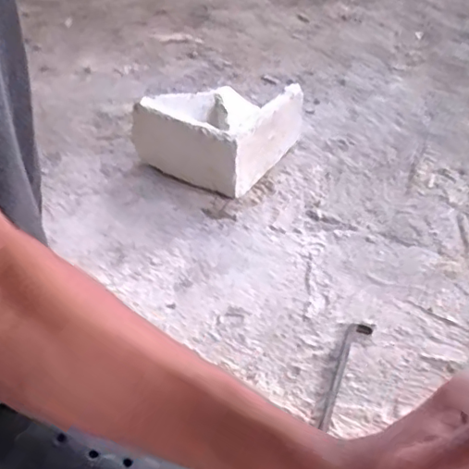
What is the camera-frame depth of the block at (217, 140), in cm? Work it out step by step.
Edge pixels: (131, 139), (301, 131)
Real size across the view ≈ 25.7 cm
Size in pixels = √((301 − 131)² + (139 − 131)²) = 170 px
Focal length ≈ 560 px
Distance = focal length × real size / size in pixels = 560 × 25.7 / 170 = 84.7 cm
